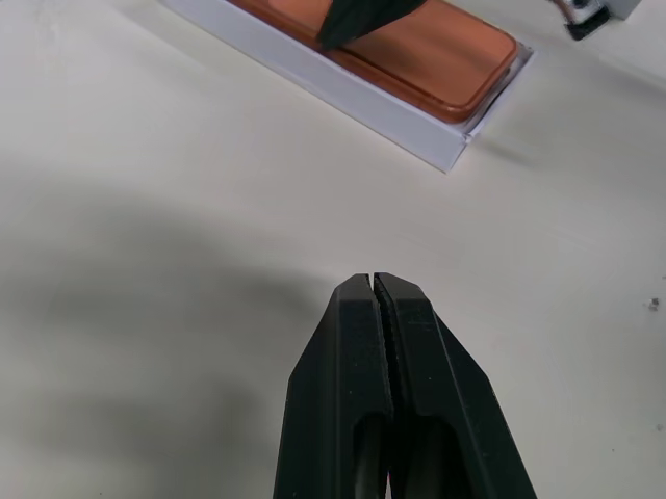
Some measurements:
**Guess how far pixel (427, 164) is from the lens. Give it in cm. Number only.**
20.0

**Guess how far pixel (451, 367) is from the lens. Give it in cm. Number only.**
6.4

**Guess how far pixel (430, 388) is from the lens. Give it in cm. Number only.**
6.0

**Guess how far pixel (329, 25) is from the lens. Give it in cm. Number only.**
16.8

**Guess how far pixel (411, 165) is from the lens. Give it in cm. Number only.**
19.8

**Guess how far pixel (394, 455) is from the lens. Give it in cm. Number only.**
6.3

